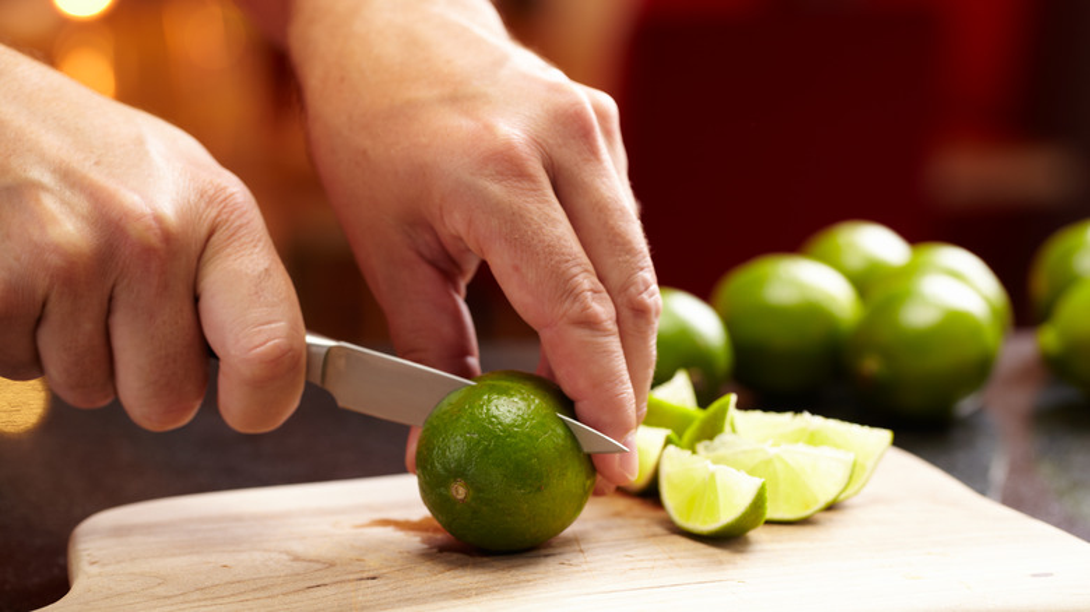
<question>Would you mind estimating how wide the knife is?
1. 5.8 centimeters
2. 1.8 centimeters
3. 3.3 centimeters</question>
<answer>2</answer>
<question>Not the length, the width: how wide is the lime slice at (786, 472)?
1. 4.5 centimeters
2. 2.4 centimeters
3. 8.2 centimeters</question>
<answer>2</answer>
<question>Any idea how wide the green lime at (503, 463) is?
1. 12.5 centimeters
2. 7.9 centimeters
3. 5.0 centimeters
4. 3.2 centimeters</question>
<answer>3</answer>
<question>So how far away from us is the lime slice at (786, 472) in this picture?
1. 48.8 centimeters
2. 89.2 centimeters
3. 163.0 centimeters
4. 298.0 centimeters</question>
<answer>1</answer>
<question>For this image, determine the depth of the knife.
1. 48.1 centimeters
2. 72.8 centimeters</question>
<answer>1</answer>
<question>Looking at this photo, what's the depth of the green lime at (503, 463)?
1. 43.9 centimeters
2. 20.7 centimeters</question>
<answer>1</answer>
